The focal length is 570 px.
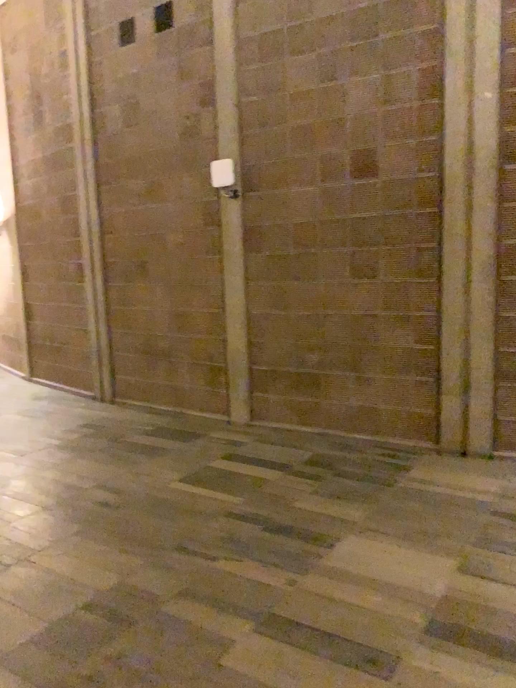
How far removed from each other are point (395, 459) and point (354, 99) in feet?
8.97

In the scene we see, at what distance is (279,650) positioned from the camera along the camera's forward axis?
7.23ft

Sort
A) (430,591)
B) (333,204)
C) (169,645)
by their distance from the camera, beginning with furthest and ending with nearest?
(333,204)
(430,591)
(169,645)

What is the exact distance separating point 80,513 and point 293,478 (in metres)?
1.41

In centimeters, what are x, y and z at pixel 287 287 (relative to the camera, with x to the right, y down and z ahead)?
(26, -42, 485)

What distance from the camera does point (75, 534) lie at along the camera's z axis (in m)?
3.22

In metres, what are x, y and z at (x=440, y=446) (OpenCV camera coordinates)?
(1.40, 0.83, 4.34)

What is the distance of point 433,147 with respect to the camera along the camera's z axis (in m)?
4.12

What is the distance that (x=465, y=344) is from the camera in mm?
4176

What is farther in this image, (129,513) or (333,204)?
(333,204)

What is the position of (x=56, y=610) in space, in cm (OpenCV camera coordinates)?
(-89, 121, 253)

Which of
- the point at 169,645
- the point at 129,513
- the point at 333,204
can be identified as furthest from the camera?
the point at 333,204

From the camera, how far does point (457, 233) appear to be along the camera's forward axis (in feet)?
13.4

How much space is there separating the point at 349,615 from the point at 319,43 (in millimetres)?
4000

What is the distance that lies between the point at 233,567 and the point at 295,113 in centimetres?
346

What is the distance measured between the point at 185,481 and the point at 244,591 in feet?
4.70

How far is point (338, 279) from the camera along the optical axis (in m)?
4.61

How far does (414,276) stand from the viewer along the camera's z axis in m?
4.30

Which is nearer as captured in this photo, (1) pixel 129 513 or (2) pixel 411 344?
(1) pixel 129 513

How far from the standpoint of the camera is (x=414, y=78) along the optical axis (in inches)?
162

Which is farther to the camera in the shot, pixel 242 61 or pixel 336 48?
pixel 242 61

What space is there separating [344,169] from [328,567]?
2.97 metres

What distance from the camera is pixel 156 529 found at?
325 centimetres
